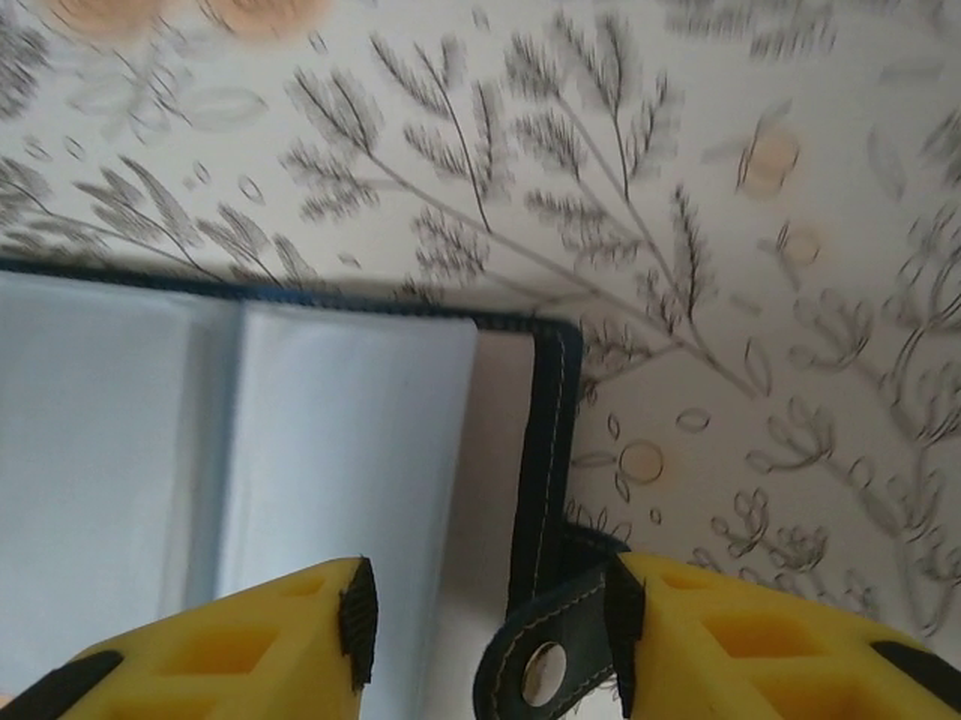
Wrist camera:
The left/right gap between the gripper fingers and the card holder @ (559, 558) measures 1.5 centimetres to the right.
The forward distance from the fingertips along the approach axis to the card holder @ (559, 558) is 2.6 centimetres.
